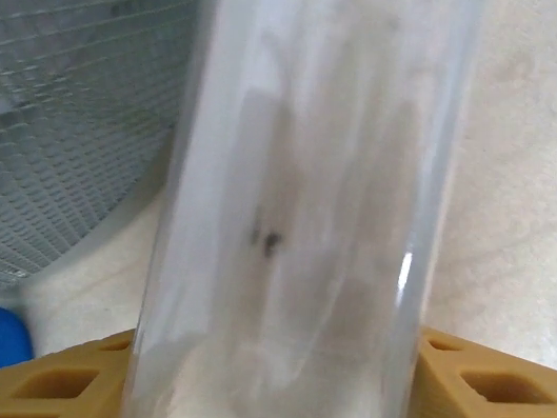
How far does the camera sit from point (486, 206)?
0.11 meters

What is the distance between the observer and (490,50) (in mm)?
107

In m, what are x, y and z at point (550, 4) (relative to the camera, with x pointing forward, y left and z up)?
(0.104, -0.069, 0.052)

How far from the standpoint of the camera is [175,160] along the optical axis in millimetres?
126

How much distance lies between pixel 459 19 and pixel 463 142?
3.5 cm

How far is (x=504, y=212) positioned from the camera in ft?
0.35

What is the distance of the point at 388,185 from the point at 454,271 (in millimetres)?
28

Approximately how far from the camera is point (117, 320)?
0.431 feet

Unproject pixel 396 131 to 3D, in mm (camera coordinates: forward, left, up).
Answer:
(114, -33, 22)

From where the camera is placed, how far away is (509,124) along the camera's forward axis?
106mm

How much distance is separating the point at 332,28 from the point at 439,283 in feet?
0.24

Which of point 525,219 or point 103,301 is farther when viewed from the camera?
point 103,301

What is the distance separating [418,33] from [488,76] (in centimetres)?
2.3

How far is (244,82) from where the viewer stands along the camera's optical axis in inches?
4.37

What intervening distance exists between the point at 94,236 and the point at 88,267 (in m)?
0.01

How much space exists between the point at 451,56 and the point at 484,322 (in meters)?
0.07

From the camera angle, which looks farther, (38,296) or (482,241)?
(38,296)

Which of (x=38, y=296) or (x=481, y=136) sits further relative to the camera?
(x=38, y=296)

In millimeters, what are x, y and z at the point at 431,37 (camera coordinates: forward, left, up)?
(114, -43, 48)

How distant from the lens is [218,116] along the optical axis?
11.0 cm

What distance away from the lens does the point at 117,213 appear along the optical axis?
129mm
